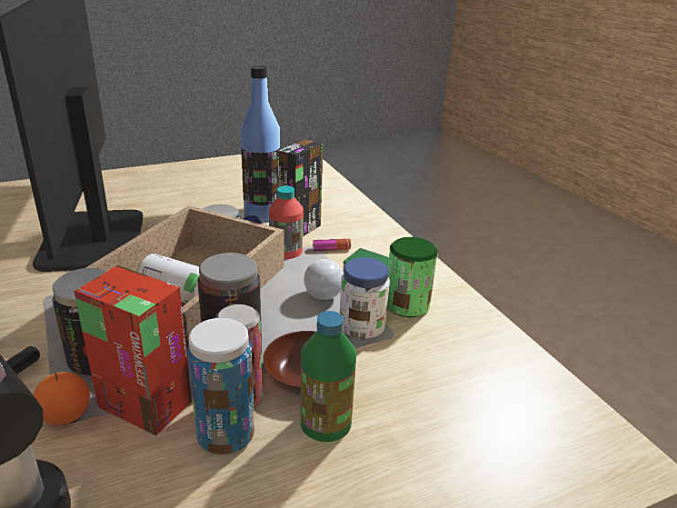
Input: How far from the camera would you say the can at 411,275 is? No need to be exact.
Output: 91 cm
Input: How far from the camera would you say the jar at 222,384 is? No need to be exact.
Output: 64 cm
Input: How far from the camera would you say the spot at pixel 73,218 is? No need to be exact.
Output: 118 cm
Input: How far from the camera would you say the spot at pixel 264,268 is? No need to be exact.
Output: 100 cm
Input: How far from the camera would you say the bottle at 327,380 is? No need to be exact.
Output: 68 cm
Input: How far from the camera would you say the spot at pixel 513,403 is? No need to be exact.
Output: 80 cm
